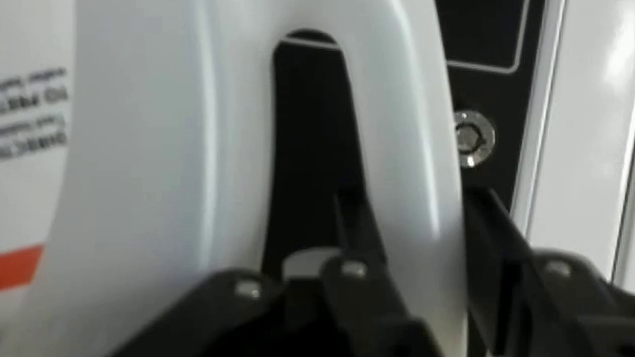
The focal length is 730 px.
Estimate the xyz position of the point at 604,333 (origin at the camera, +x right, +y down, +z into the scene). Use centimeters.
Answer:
(3.9, 2.1, 10.4)

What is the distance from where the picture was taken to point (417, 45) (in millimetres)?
157

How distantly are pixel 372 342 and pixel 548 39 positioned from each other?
15.7 cm

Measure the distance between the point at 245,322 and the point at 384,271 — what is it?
0.029 meters

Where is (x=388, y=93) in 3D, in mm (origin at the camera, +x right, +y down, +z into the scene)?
(15, -18, 158)

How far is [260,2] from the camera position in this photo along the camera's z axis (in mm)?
159

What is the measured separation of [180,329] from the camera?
10.9 cm

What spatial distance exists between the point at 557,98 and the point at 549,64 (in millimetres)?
11

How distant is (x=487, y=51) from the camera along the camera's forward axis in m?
0.228

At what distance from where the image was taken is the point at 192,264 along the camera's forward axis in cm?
14.8

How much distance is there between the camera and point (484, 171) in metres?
0.230

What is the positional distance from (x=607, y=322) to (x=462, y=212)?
0.060 metres

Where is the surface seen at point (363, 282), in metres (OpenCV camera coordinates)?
(0.008, 0.017, 0.125)

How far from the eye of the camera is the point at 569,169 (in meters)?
0.234

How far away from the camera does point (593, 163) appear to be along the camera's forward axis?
23.5 cm

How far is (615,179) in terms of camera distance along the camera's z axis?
236mm

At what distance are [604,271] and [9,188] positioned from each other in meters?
0.183
